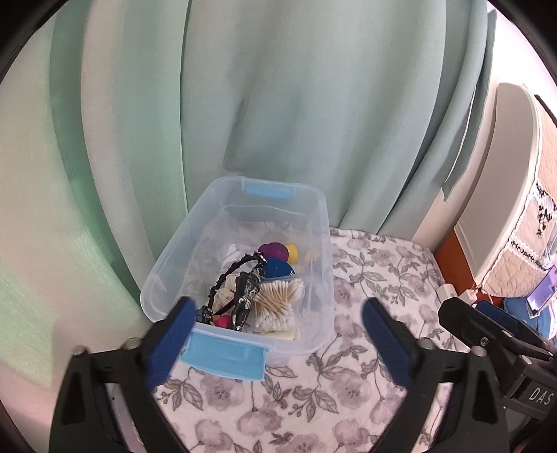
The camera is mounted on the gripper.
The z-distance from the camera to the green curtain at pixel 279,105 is 32.4cm.
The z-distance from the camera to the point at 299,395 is 26.4cm.
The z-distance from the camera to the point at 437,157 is 33.5cm.
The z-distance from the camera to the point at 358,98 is 30.9cm.
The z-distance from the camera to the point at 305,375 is 29.1cm.
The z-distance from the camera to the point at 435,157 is 33.6cm.
